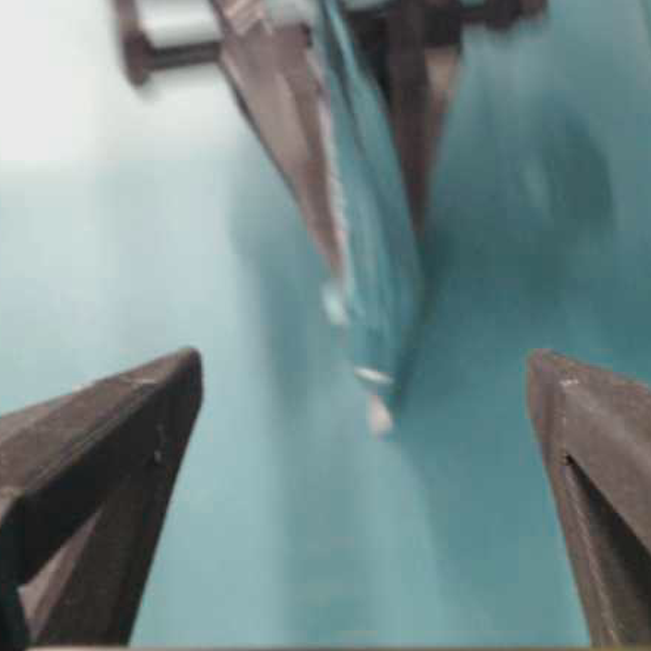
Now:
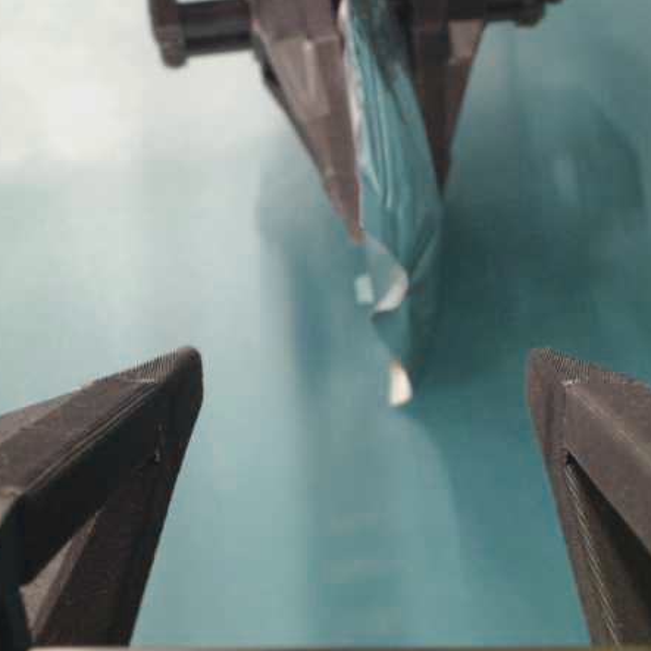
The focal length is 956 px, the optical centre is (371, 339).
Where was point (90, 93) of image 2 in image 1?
[49, 96]
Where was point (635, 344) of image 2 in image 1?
[606, 360]
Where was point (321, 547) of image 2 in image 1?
[304, 568]
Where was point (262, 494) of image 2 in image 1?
[244, 516]
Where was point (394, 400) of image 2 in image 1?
[372, 422]
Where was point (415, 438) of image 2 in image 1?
[393, 458]
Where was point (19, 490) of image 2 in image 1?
on the gripper
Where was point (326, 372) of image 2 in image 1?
[304, 392]
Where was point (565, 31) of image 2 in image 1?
[535, 32]
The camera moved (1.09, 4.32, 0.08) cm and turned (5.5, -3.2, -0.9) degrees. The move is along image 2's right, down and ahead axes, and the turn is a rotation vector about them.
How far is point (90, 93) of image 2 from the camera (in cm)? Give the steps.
Same point in image 1: (49, 96)
Lens distortion: small
With the camera's turn undone = (49, 96) rotated by (-5.5, 3.2, 0.9) degrees = (116, 190)
Shift in y = 190 − 93 = 97 px
Pixels from centre = 190 − 339 = -149 px
Depth = (focal length × move down − pixels from centre × move ahead) / shift = (956 × 4.32 − (-149) × 0.08) / 97 = (4129.92 − (-11.92)) / 97 = 4141.84 / 97 = 42.7 cm
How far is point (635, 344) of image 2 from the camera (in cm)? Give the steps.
Same point in image 1: (606, 360)
Lens distortion: small
With the camera's turn undone = (606, 360) rotated by (-5.5, 3.2, 0.9) degrees = (664, 458)
Shift in y = 458 − 344 = 114 px
Pixels from centre = 458 − 339 = 119 px
Depth = (focal length × move down − pixels from centre × move ahead) / shift = (956 × 4.32 − 119 × 0.08) / 114 = (4129.92 − 9.52) / 114 = 4120.4 / 114 = 36.1 cm
